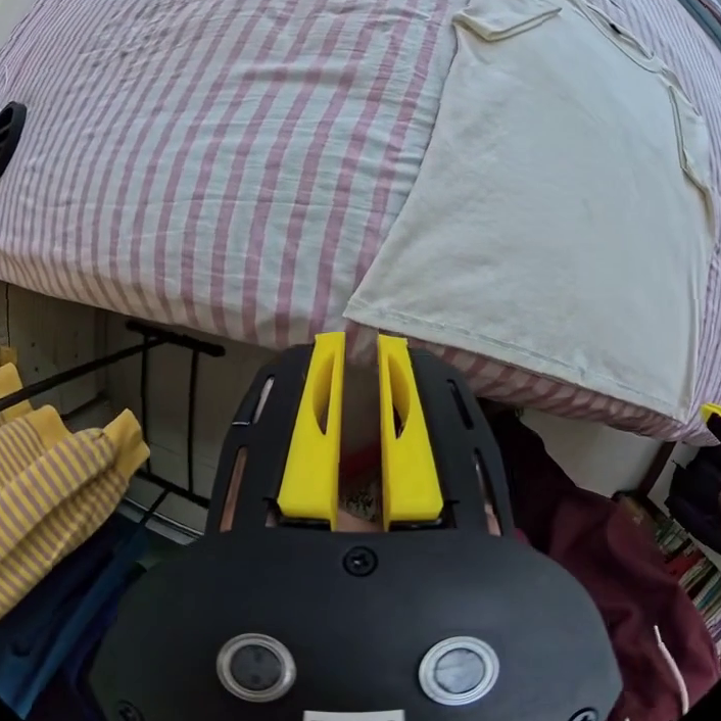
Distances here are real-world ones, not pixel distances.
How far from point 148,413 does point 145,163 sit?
1295 millimetres

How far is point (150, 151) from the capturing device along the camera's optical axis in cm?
26.2

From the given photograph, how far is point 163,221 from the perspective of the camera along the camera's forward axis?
0.29 m

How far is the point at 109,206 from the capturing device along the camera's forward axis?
0.27 m

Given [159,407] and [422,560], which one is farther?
[159,407]

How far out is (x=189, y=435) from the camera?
1.20 metres

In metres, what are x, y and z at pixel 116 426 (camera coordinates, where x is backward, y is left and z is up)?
(-0.390, 0.428, -0.126)

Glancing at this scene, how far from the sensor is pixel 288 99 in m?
0.27

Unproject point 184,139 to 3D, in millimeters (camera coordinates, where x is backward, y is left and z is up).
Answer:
(-264, 234, 290)

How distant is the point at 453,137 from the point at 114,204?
1.545 feet

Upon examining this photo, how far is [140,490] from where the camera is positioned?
1336 mm

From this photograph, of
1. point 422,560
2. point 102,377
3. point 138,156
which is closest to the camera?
point 422,560

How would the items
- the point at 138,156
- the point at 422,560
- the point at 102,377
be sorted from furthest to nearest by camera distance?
the point at 102,377 → the point at 138,156 → the point at 422,560

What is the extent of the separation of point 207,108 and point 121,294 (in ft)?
1.00

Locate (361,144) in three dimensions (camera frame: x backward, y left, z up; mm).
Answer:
(-284, -3, 257)

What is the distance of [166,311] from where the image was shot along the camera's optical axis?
1.184 ft

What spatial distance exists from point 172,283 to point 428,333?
1.111 ft

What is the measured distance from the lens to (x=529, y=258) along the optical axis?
312 millimetres

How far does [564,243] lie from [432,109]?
0.802 ft

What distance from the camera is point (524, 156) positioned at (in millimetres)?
279

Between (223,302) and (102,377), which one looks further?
(102,377)

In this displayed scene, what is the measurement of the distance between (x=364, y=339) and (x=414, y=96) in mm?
328

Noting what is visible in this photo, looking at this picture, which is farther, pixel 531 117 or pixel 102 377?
pixel 102 377
